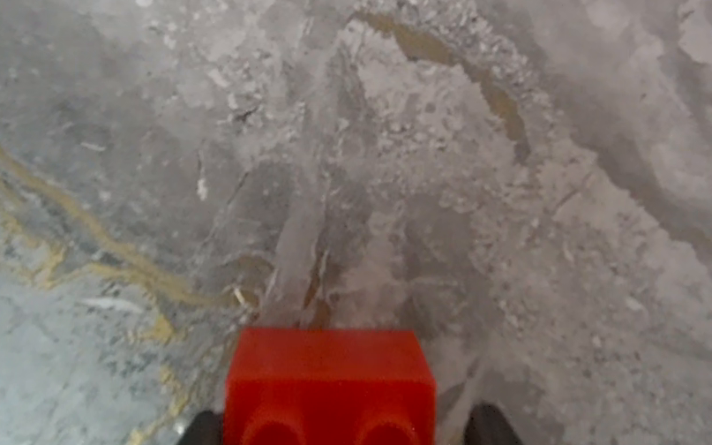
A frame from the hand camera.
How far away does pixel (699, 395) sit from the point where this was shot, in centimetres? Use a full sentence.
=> Looking through the camera, pixel (699, 395) is about 11.9 cm away.
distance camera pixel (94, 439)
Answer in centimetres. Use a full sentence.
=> The camera is separated from pixel (94, 439) by 11.3 cm.
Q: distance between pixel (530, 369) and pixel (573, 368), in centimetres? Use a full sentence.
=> The direct distance between pixel (530, 369) and pixel (573, 368) works out to 0.8 cm.
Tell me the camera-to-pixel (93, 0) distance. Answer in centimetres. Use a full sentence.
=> The distance from the camera to pixel (93, 0) is 10.0 cm.
